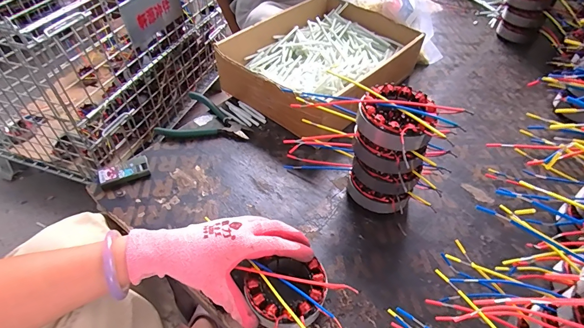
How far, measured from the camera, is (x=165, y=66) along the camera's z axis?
1.143 metres

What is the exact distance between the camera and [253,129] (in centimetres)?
57.6

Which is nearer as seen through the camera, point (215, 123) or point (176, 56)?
point (215, 123)

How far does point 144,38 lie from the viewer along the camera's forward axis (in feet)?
3.298

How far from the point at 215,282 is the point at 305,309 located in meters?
0.094

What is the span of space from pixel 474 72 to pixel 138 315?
29.00 inches

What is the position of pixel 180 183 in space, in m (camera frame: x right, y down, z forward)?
(-0.159, 0.027, 0.496)

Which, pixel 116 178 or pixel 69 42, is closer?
pixel 116 178

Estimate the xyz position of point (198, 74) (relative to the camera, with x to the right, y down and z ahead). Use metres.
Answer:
(-0.356, -0.341, 1.319)

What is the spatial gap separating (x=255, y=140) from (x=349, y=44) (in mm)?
279

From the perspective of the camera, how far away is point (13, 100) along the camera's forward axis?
1.114 m

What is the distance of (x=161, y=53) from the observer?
1094 millimetres

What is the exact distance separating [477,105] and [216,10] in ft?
3.285

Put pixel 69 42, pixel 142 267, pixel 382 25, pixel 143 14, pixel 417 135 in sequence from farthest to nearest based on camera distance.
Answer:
pixel 69 42, pixel 143 14, pixel 382 25, pixel 417 135, pixel 142 267

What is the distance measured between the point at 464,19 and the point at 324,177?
2.148 ft

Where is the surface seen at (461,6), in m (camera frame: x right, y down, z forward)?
(0.452, -0.418, 0.923)

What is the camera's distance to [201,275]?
340mm

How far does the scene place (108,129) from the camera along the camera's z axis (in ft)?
3.298

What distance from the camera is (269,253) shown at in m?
0.357

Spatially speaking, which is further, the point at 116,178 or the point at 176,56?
the point at 176,56

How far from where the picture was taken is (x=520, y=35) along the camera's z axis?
79.7 cm

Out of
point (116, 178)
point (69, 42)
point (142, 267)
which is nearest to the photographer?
point (142, 267)

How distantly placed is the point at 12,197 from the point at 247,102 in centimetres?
107.8
